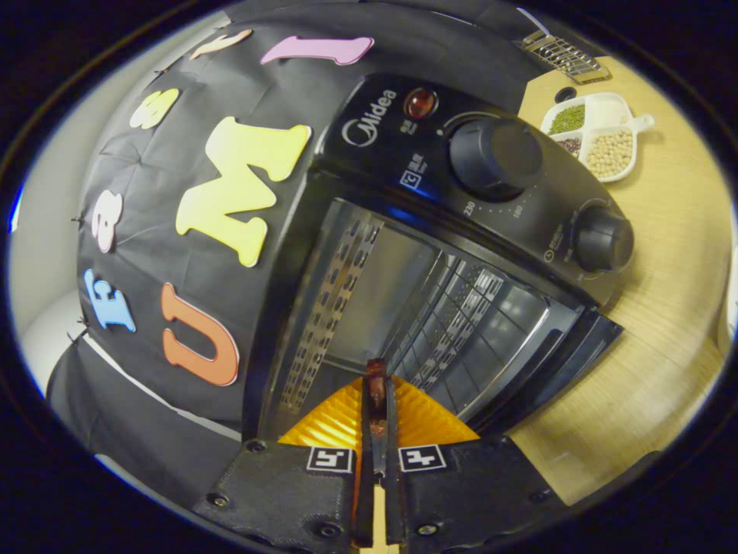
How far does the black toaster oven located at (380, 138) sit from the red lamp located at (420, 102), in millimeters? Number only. 23
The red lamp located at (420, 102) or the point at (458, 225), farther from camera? point at (458, 225)
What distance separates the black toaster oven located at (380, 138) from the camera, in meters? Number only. 0.072
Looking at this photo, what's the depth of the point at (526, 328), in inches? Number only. 5.4
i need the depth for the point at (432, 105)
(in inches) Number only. 2.5
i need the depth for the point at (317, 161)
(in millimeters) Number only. 77
